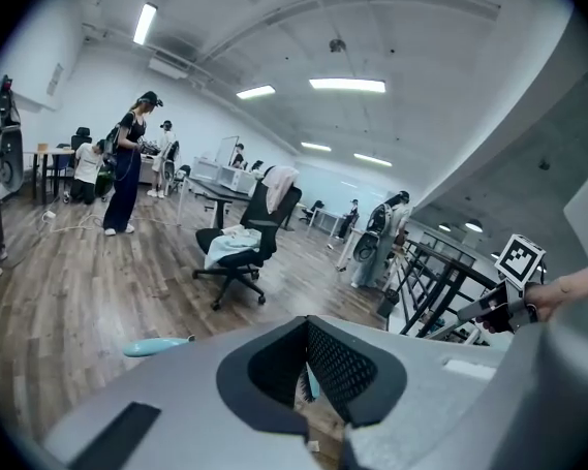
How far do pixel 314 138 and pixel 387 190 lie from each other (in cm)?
363.0

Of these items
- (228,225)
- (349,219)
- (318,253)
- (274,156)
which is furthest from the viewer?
(274,156)

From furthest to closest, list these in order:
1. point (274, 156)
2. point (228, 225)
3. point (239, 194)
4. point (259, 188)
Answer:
point (274, 156) > point (228, 225) > point (239, 194) > point (259, 188)

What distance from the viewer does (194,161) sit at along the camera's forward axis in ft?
5.125

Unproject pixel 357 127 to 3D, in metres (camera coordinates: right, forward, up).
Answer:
(1.959, 4.216, 3.466)

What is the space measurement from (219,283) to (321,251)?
7.818ft

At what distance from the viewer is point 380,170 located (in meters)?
5.077

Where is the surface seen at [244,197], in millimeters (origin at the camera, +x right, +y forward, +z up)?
(-501, 1535, 374)

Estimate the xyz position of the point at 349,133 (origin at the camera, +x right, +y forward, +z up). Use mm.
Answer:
(1929, 4813, 3628)

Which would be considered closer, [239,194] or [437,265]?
[239,194]

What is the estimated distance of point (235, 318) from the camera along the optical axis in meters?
1.064

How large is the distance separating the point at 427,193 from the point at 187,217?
531.8 centimetres

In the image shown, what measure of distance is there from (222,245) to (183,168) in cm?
389.9

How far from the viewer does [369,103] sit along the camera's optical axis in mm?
2902

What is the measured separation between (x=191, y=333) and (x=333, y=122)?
6.036 m

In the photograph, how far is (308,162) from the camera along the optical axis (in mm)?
6516

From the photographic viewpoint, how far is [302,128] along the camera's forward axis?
5.638 m

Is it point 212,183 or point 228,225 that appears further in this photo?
point 228,225

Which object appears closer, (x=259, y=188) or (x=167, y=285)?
(x=167, y=285)

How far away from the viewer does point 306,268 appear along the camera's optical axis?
2328mm

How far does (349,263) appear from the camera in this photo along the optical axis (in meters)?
3.196

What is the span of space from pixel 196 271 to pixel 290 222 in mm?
4000

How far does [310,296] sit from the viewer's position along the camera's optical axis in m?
1.656
